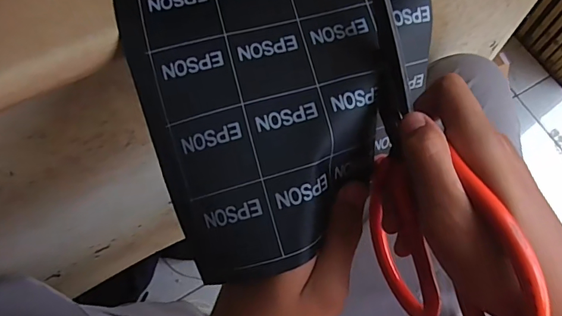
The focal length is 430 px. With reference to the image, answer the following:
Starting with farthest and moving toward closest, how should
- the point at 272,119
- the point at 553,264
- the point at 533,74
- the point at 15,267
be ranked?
the point at 533,74
the point at 15,267
the point at 272,119
the point at 553,264

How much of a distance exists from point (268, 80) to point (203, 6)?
5.6 centimetres

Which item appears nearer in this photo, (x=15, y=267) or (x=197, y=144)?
(x=197, y=144)

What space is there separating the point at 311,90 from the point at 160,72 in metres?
0.079

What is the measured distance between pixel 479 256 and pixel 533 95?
3.282 ft

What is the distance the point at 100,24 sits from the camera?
0.772 ft

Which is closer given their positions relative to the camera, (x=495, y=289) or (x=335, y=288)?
(x=495, y=289)

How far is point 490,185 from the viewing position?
7.16 inches

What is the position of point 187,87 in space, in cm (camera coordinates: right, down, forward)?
(-4.7, -3.7, 22.9)

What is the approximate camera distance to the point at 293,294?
8.58 inches

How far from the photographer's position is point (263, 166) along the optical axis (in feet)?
0.718

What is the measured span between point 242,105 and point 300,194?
0.054 metres

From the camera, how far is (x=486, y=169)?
0.185m

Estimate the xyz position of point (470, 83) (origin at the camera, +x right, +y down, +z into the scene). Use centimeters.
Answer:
(20.6, -8.1, 44.1)

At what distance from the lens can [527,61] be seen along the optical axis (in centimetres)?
101.2

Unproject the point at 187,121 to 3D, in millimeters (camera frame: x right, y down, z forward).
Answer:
(-47, -19, 228)

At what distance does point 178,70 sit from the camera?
0.751 feet

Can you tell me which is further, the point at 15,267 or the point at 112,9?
the point at 15,267

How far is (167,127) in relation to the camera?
0.229 metres

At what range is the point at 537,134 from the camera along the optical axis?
0.981 metres

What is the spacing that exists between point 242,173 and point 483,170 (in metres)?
0.115

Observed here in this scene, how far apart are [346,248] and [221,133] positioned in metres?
0.089

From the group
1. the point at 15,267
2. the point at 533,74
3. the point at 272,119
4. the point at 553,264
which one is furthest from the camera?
the point at 533,74
